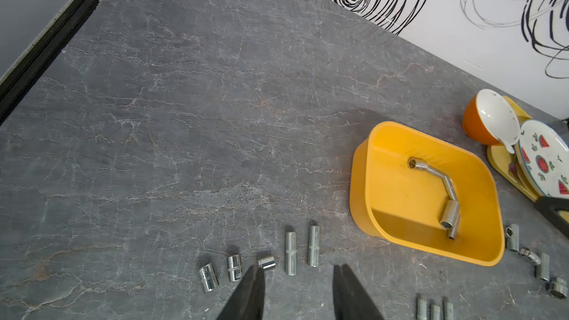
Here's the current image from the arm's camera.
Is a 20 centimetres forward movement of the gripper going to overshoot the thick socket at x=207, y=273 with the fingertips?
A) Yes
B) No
A)
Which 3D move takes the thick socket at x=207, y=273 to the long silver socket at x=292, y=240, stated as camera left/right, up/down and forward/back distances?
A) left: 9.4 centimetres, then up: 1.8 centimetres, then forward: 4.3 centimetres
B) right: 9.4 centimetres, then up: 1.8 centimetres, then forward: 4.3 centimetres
B)
